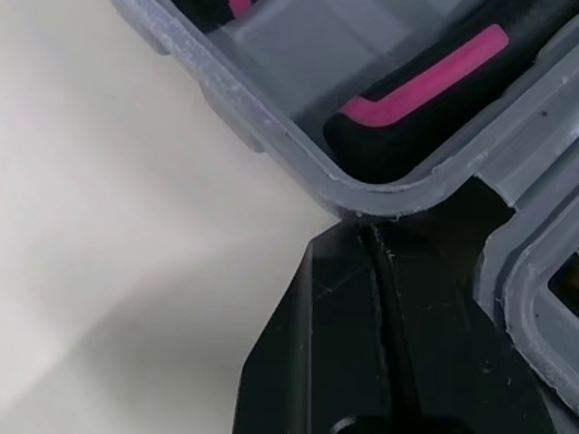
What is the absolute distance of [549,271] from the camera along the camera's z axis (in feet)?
0.25

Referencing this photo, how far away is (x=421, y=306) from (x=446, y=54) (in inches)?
1.57

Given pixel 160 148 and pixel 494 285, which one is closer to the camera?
pixel 494 285

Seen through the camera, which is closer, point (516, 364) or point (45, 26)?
point (516, 364)

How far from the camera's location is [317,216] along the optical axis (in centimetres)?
10.2

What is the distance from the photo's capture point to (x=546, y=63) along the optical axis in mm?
81

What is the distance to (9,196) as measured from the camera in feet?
0.34

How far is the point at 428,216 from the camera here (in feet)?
0.27

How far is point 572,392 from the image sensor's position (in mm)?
71

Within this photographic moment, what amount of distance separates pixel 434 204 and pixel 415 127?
16 mm

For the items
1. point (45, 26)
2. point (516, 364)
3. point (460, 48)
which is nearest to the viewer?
point (516, 364)

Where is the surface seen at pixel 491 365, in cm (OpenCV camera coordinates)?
(2.2, 1.6, 6.4)

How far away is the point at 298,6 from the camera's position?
106 millimetres

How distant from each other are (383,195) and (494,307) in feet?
0.07

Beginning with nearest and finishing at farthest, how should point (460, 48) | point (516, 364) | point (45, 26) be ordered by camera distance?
point (516, 364) → point (460, 48) → point (45, 26)

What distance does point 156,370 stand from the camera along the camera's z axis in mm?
98

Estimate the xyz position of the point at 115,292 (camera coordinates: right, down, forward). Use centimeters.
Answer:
(-2.9, 1.3, 10.0)

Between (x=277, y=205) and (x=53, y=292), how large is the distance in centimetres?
4.1

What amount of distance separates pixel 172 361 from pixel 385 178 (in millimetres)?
46

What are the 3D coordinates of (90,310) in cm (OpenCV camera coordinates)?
(-3.3, 1.6, 10.0)

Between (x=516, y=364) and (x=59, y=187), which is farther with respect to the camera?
(x=59, y=187)

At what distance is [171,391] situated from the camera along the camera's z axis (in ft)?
0.32
